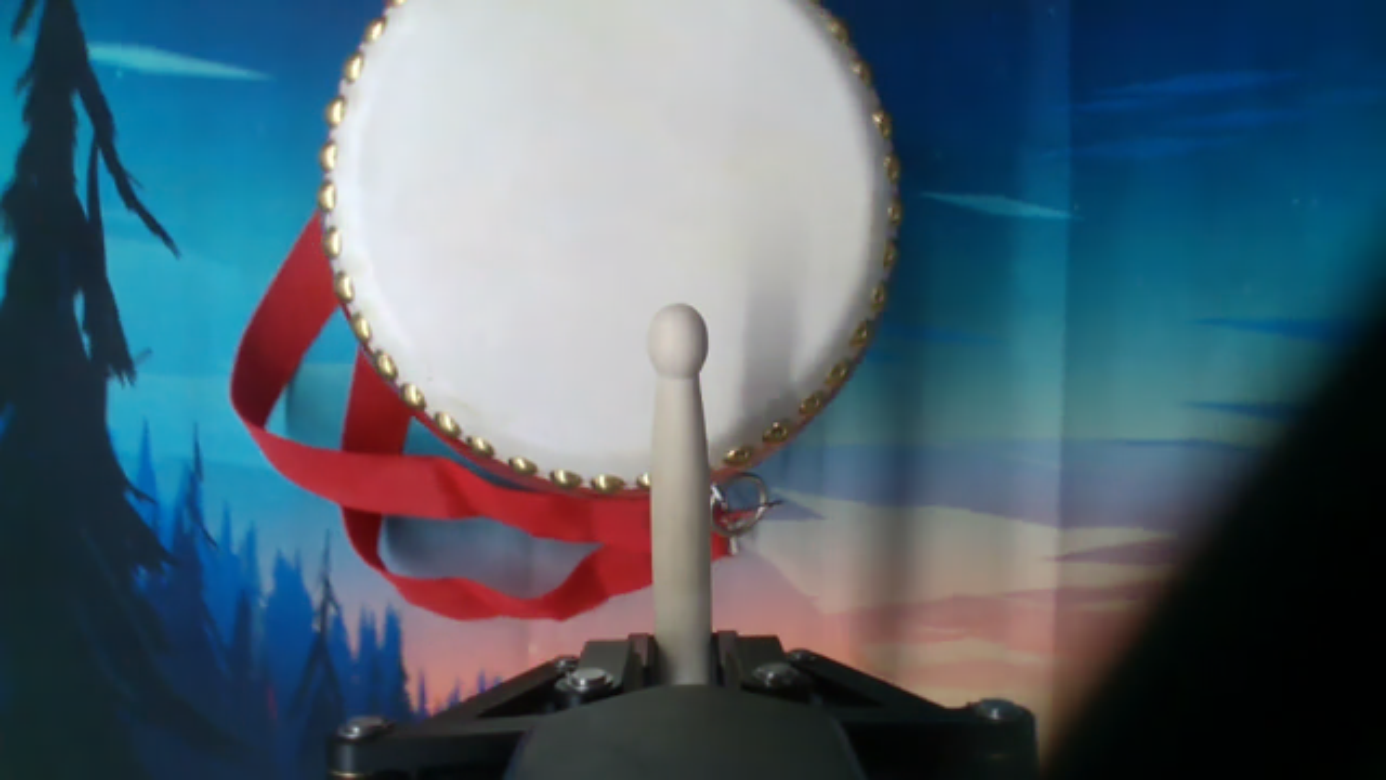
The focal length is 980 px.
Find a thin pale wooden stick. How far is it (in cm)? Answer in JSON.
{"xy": [681, 499], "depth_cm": 16.8}
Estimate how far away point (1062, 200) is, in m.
0.40
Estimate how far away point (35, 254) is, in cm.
37.6
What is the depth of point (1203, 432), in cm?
41.0
